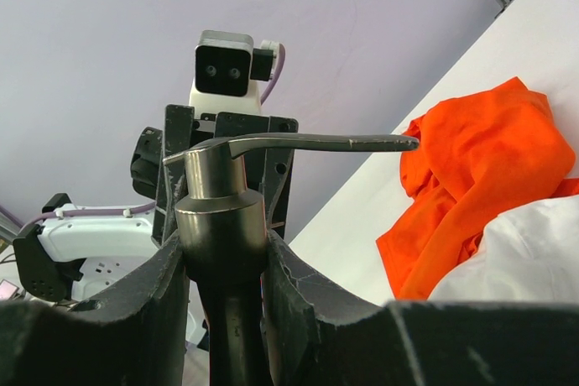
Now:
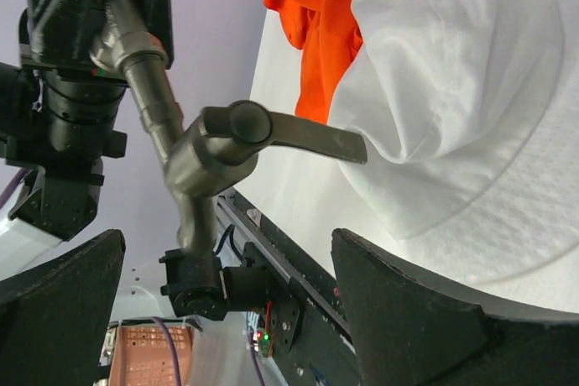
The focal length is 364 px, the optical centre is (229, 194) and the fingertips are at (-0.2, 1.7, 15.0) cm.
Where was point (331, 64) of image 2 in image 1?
[440, 252]
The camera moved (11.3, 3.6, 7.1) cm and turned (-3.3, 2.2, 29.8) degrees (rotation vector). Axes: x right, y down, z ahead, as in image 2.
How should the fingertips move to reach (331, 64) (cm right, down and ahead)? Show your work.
Match in image 1: (440, 252)
Lens distortion: small
With the camera's turn undone = (440, 252) rotated by (3.3, -2.2, -29.8) degrees = (418, 124)
Disparity in x = 418 - 331 = 87 px
Pixels from centre = 418 - 229 = 189 px
Depth = (focal length * move right - pixels from centre * move ahead) / disparity = (364 * 11.3 - 189 * 7.1) / 87 = (4113.2 - 1341.9) / 87 = 2771.3 / 87 = 31.9 cm
Right of the camera ≈ 9.0 cm
Down from the camera ≈ -11.5 cm
From the fingertips = (right, down, depth) - fingertips = (9.0, -11.5, 31.9) - (-0.2, 1.7, 15.0) = (9.2, -13.2, 16.9) cm
Between the fingers? no
